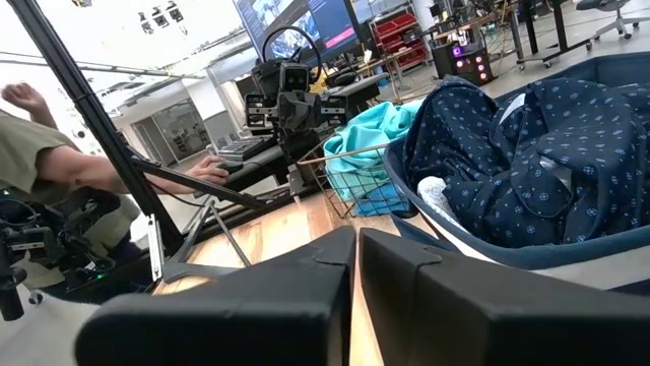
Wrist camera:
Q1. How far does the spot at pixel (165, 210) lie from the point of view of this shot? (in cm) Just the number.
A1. 76.0

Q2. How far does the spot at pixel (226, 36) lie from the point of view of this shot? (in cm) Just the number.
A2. 466.8

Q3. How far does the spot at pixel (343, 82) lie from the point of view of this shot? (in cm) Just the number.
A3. 141.6

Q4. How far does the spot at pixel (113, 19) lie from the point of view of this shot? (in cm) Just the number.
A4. 423.3

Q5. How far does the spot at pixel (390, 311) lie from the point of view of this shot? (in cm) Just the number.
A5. 7.8

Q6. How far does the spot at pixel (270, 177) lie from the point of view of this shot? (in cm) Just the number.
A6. 110.3

